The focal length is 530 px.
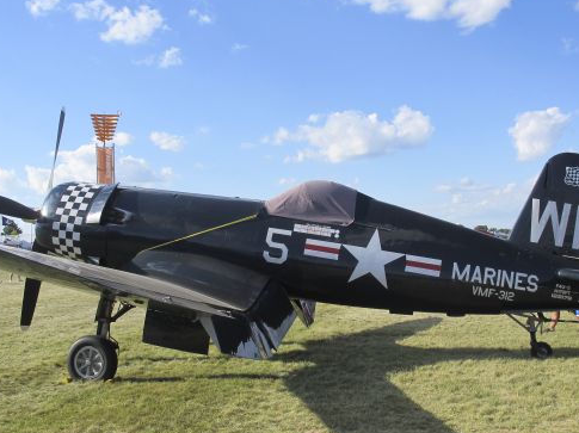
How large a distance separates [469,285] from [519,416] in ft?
6.45

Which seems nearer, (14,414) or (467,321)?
(14,414)

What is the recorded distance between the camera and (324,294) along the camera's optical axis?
650 cm

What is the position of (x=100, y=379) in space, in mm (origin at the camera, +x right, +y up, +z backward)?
(-2070, -1797, -5779)

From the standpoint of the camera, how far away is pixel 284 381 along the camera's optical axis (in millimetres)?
5889

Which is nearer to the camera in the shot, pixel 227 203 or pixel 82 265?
pixel 82 265

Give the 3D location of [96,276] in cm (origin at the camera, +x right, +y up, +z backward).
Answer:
(-181, -56, -496)

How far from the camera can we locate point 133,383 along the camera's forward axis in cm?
573

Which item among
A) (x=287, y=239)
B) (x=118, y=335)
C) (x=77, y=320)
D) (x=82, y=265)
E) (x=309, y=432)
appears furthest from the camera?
(x=77, y=320)

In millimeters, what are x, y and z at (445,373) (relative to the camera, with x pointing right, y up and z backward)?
(1734, -1750, -5847)

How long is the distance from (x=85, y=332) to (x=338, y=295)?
4.56 metres

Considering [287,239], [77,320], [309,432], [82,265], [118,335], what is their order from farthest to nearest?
[77,320]
[118,335]
[287,239]
[82,265]
[309,432]

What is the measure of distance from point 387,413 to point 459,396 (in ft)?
2.68

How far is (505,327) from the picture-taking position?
28.1 feet

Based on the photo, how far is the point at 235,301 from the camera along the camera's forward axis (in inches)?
222

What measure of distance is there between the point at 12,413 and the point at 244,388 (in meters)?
2.19

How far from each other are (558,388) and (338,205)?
3.05 metres

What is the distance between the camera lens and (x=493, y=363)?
621 cm

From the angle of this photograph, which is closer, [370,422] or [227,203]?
[370,422]

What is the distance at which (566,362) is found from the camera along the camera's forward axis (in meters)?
6.18

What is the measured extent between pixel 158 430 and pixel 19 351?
391cm

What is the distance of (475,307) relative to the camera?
630 centimetres

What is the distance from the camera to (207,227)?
6693 mm
